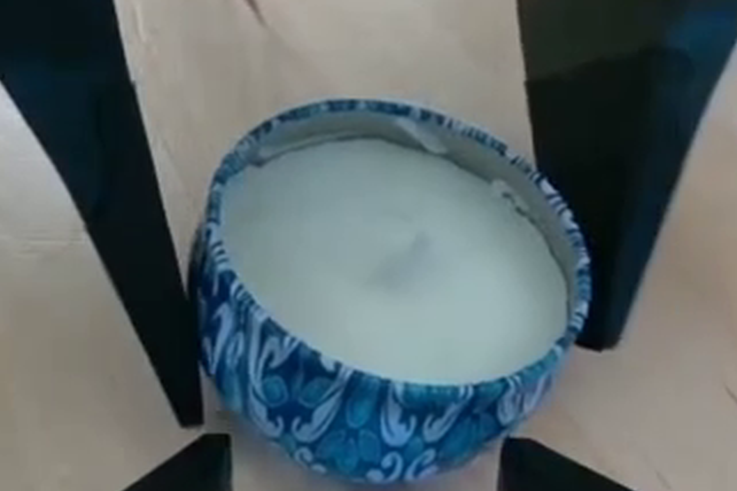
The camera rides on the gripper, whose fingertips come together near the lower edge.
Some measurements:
**Homework: in the wrist camera image, how far above or below the gripper axis is the blue-patterned candle tin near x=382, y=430?**
Up 1.0 centimetres

